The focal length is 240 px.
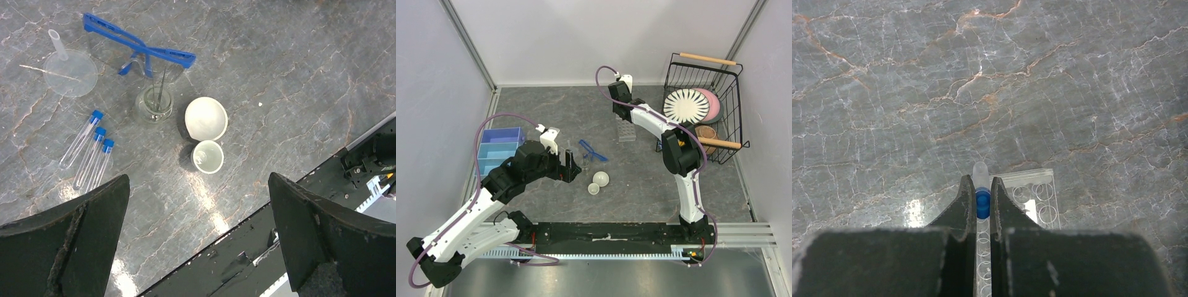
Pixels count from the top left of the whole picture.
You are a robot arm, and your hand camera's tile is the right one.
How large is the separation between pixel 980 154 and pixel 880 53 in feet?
0.474

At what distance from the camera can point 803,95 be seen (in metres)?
0.239

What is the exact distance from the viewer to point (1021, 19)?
24.7 centimetres

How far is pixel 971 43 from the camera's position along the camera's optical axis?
0.245 m

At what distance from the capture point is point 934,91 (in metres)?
0.241

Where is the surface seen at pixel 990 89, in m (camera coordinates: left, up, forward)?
(-0.002, 0.059, 0.241)

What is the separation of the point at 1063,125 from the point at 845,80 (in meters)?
0.223

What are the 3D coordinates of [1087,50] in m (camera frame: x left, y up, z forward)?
(-0.101, 0.101, 0.246)

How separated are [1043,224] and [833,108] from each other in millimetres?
236

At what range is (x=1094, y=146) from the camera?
0.782 feet

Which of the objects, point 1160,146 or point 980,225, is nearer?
point 980,225

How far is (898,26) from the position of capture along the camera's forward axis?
245 mm

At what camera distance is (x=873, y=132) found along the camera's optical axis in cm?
23.7

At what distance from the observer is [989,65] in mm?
243

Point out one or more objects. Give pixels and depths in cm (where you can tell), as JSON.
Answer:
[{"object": "blue-capped tube", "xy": [982, 202]}, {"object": "rack", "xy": [1040, 196], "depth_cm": 23.4}]

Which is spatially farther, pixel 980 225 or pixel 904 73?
pixel 904 73

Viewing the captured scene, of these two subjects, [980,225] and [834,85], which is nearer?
[980,225]

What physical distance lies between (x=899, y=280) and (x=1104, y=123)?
0.817 ft
